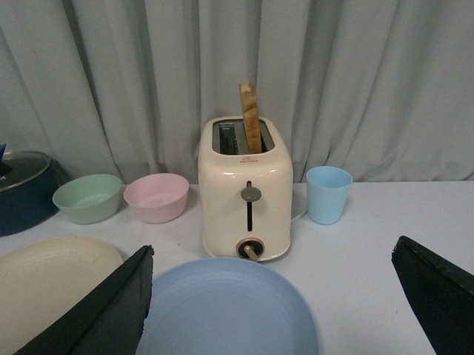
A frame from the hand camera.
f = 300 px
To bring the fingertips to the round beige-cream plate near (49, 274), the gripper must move 28 cm left, 26 cm down and 22 cm forward.
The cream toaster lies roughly 25 cm from the fingertips.
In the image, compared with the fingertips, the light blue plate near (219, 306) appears lower.
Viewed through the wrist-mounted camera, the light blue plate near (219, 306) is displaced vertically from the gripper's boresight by 25 cm down.
